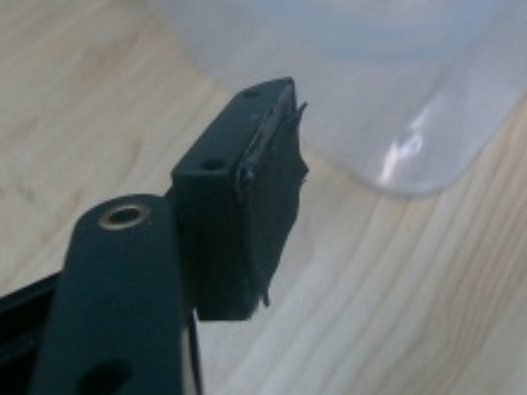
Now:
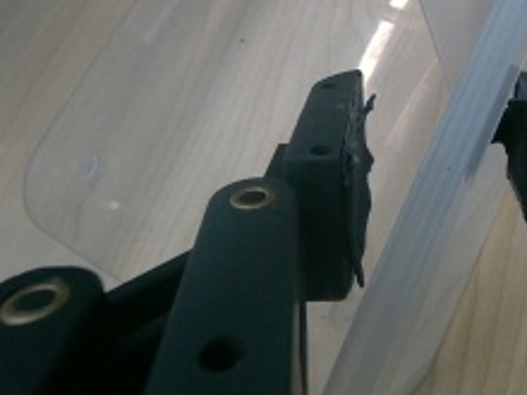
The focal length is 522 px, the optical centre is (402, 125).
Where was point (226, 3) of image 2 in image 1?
out of view
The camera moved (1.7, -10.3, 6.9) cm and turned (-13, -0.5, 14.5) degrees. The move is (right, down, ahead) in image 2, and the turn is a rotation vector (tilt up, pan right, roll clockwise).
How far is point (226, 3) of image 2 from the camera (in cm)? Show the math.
In image 1: out of view, so can't triangulate
Depth ≈ 21.2 cm
